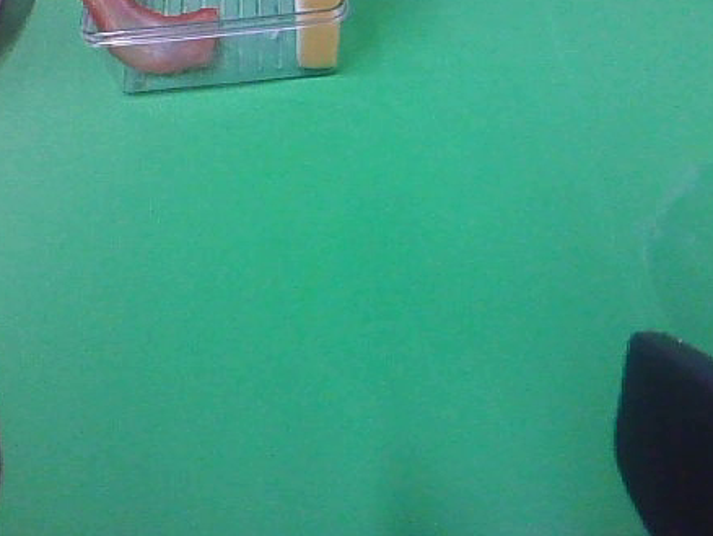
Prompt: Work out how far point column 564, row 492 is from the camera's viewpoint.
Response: The depth is 32.2 centimetres.

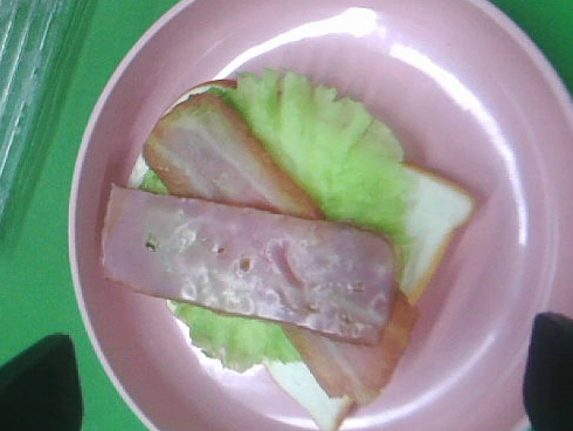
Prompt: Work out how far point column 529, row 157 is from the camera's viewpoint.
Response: The depth is 21.4 centimetres.

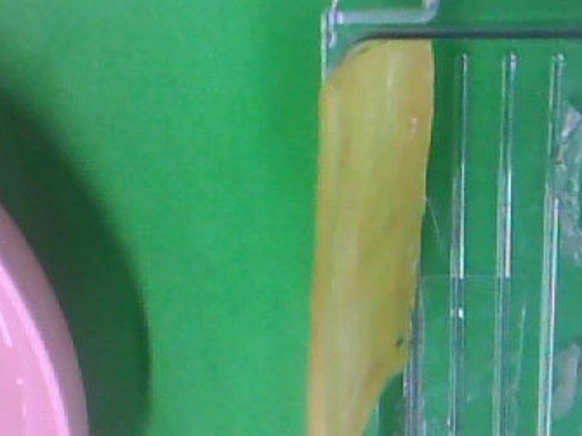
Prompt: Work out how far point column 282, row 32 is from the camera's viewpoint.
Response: The depth is 21.5 centimetres.

